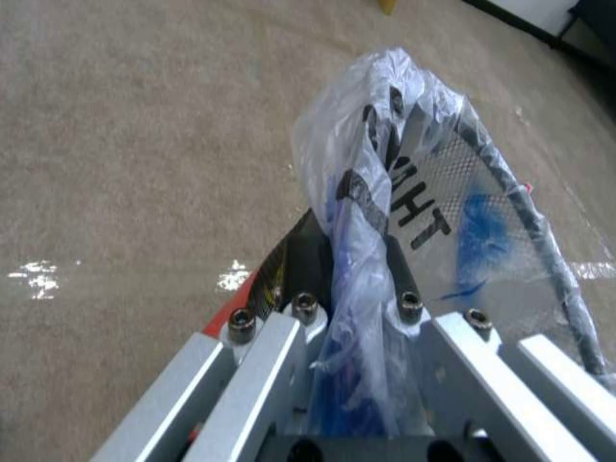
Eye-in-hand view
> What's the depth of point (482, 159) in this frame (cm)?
approximately 18.4 cm
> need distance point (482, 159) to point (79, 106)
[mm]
approximately 608 mm
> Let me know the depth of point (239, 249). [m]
approximately 0.515 m
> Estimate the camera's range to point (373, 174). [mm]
approximately 117 mm
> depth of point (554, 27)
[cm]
approximately 206.5 cm
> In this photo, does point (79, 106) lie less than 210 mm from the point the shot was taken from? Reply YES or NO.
NO
